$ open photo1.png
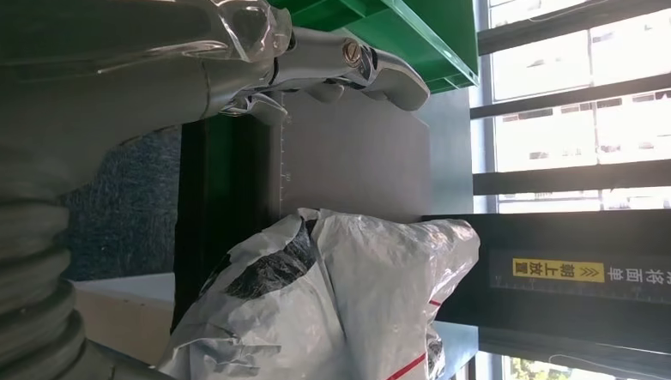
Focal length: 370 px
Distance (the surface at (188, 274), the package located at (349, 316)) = 115 millimeters
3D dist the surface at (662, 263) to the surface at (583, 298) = 71 millimeters
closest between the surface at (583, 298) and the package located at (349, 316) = the package located at (349, 316)
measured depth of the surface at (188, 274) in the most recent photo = 249 millimeters
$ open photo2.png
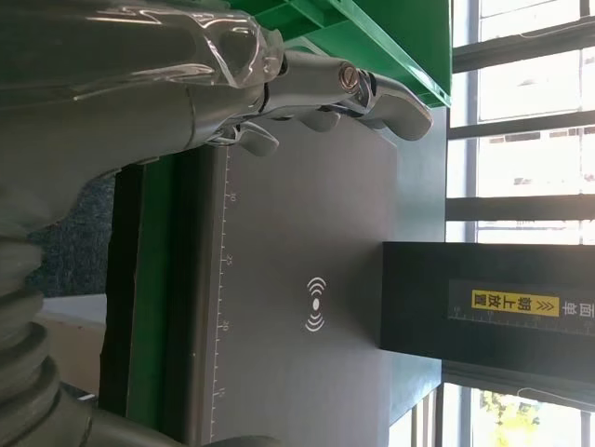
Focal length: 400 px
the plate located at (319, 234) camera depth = 374 millimeters
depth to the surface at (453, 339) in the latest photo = 416 millimeters
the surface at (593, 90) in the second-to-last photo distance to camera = 2692 millimeters
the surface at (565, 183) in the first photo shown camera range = 2711 millimeters
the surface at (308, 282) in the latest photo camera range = 357 millimeters
